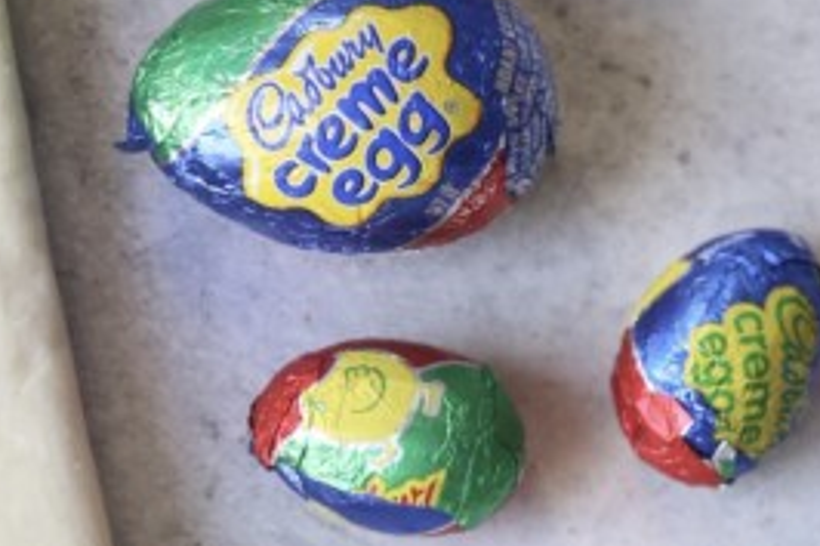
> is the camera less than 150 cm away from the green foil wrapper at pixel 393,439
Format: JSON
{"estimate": true}
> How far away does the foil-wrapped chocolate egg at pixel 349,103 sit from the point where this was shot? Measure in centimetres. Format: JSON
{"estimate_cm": 64.8}
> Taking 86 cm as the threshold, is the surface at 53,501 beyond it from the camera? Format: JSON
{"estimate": false}
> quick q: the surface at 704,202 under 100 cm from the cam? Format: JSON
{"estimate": true}
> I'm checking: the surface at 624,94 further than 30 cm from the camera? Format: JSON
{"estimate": true}
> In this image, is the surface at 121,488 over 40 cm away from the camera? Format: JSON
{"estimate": true}
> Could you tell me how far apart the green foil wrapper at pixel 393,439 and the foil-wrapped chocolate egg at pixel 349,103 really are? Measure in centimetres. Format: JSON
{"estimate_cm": 4.6}
